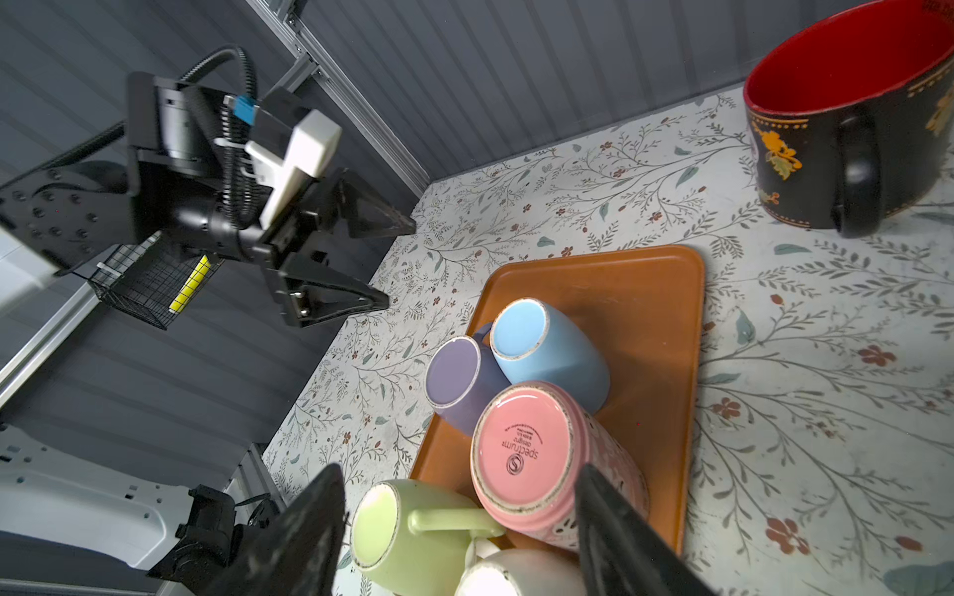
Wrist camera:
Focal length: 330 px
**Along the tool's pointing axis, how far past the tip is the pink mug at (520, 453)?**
Roughly 8.4 centimetres ahead of the tips.

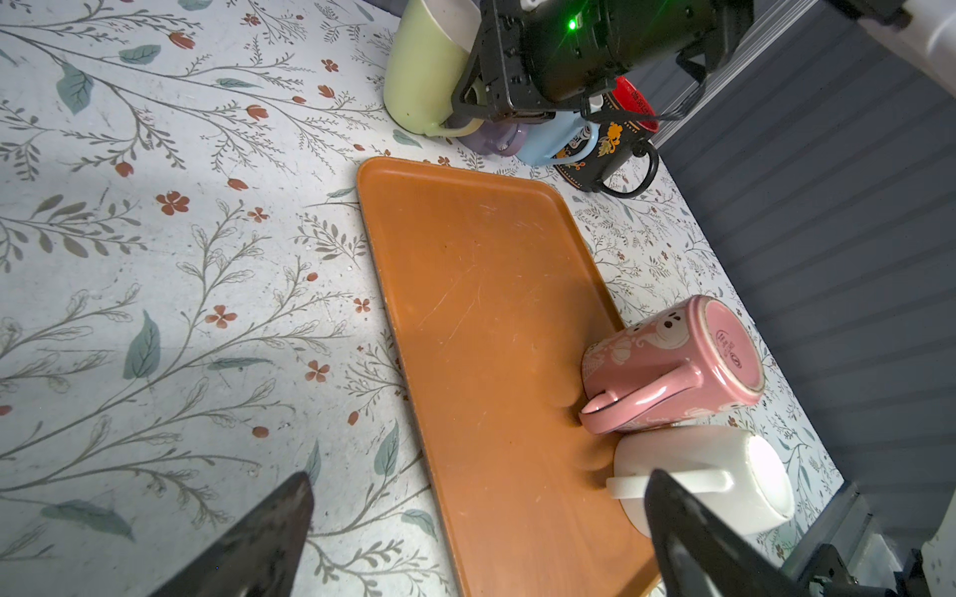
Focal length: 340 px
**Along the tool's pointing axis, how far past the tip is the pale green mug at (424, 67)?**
Roughly 28.4 centimetres ahead of the tips.

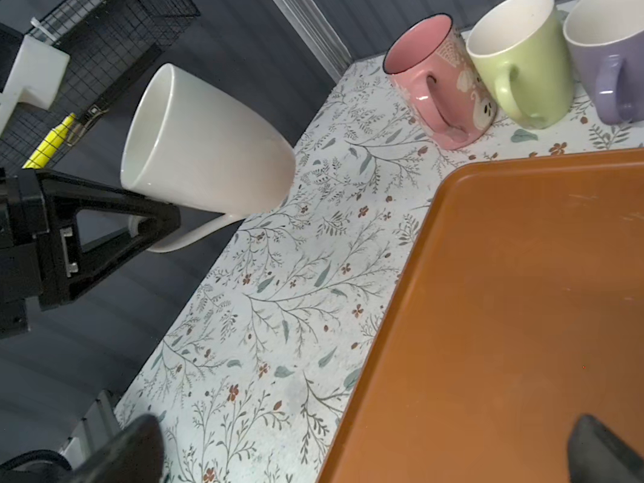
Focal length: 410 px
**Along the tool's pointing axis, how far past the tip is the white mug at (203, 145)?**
Roughly 18.5 centimetres ahead of the tips.

